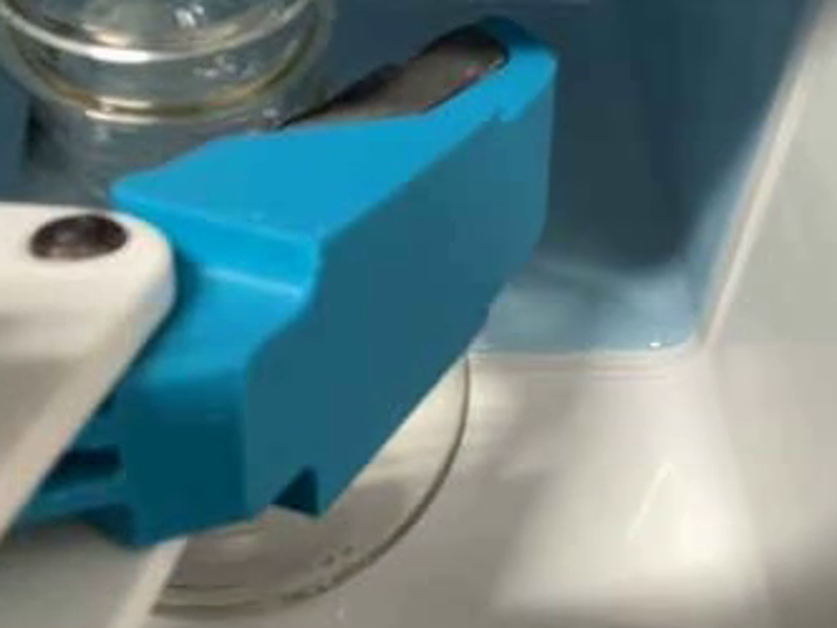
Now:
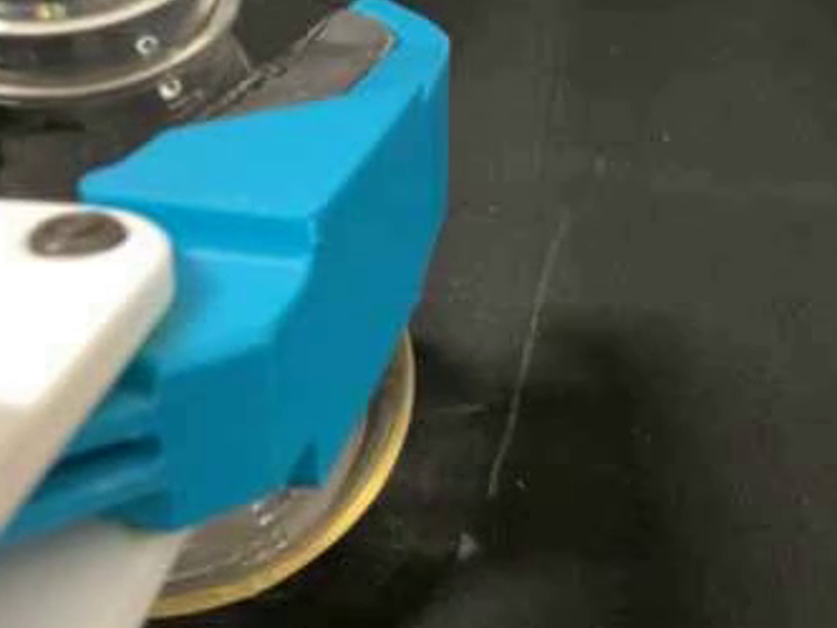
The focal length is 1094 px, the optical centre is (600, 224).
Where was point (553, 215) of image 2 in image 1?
out of view
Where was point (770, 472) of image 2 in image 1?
out of view
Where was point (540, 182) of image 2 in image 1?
out of view
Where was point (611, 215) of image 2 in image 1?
out of view
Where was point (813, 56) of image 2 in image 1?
out of view
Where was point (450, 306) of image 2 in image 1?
out of view
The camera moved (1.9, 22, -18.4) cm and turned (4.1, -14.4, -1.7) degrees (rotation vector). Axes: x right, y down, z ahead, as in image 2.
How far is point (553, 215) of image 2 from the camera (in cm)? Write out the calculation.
Match in image 1: out of view, so can't triangulate
Estimated depth: about 28.5 cm
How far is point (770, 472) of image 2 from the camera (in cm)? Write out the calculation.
Match in image 1: out of view, so can't triangulate
Estimated depth: about 22.7 cm
